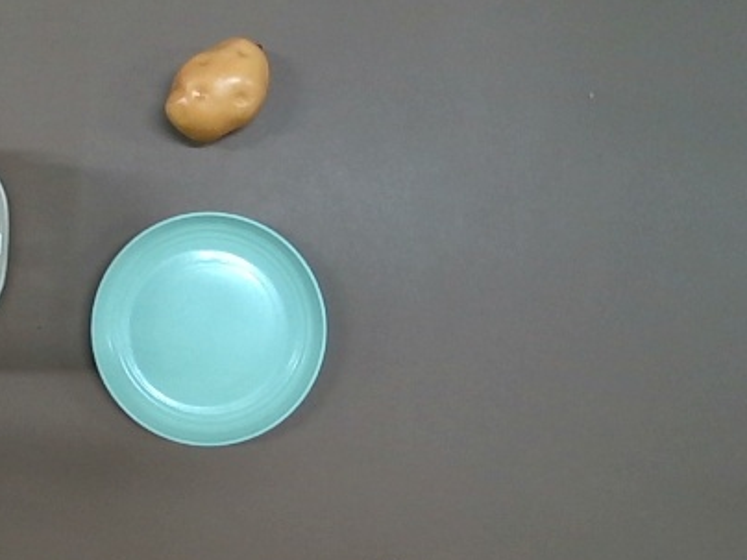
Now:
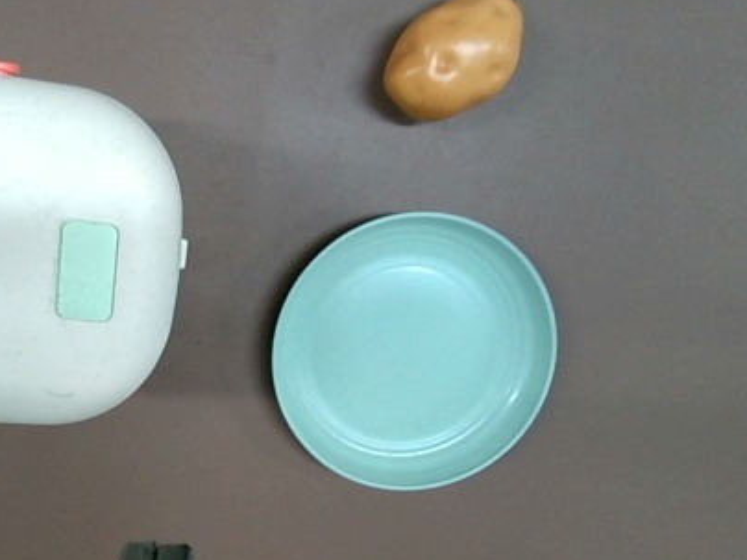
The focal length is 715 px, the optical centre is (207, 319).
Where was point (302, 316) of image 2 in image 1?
[116, 301]
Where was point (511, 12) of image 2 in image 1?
[252, 53]
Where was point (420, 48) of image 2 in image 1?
[183, 84]
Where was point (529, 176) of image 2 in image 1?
[298, 184]
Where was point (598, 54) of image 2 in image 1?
[343, 87]
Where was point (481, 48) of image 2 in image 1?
[227, 81]
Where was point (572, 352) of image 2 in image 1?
[349, 328]
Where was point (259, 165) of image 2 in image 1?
[80, 182]
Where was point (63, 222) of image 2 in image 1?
out of view
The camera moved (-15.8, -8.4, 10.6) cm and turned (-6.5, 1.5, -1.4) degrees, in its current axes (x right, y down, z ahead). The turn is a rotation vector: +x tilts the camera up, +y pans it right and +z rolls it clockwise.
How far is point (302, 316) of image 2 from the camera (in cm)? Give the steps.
In image 1: (116, 301)
Lens distortion: small
Without the rotation = (116, 301) rotated by (6.5, -1.5, 1.4) degrees = (97, 217)
Disparity in x = 97 - 302 = -205 px
Pixels from centre = 97 - 207 = -110 px
Depth = (focal length · move right - pixels from centre · move ahead) / disparity = (715 · (-15.8) - (-110) · 10.6) / (-205) = (-11297 - (-1166)) / (-205) = -10131 / (-205) = 49.4 cm
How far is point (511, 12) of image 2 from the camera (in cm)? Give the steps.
In image 1: (252, 53)
Lens distortion: small
Without the rotation = (252, 53) rotated by (6.5, -1.5, 1.4) degrees = (243, -42)
Disparity in x = 243 - 511 = -268 px
Pixels from centre = 243 - 207 = 36 px
Depth = (focal length · move right - pixels from centre · move ahead) / disparity = (715 · (-15.8) - 36 · 10.6) / (-268) = (-11297 - 381.6) / (-268) = -11678.6 / (-268) = 43.6 cm
